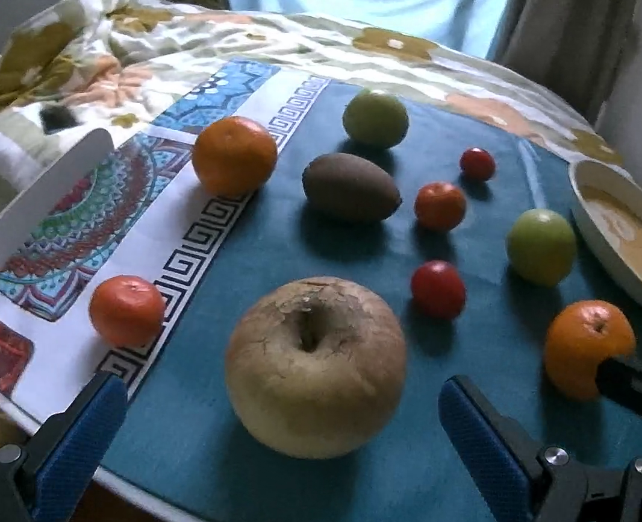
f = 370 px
| camera range to the spot at pixel (511,32) | 1142 mm |
| depth reading for the spot at pixel (203,250) | 216 mm |
| farther from camera (the spot at pixel (229,231) vs the spot at pixel (471,213)) | The spot at pixel (471,213) |
| straight-line distance the spot at pixel (429,199) to the spot at pixel (229,231) | 132 mm |
